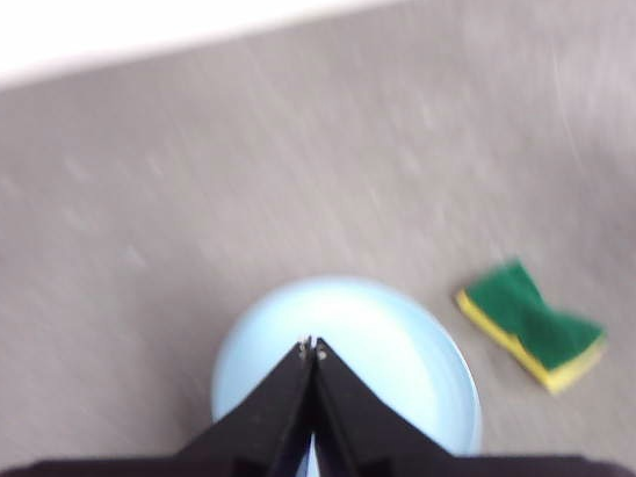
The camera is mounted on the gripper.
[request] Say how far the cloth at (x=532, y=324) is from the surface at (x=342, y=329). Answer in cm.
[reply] 16.2 centimetres.
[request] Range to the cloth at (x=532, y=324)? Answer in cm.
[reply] 45.3 centimetres.
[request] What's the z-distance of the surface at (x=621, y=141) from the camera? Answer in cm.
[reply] 67.8 centimetres.
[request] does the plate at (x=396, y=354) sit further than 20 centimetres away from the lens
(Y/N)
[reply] Y.
